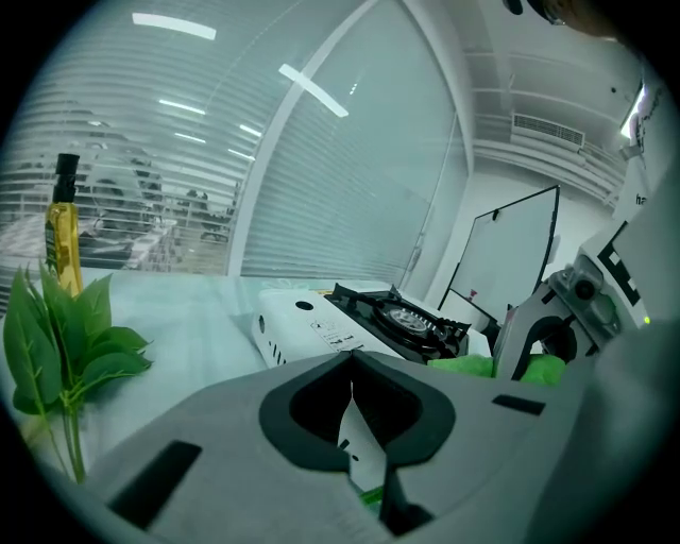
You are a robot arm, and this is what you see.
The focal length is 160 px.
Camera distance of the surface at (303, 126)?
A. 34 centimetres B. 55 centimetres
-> A
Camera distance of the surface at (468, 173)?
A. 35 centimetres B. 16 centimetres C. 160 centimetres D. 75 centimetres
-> C
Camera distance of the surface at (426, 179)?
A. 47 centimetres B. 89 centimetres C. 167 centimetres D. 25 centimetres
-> B
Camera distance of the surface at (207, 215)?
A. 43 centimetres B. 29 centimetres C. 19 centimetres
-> B
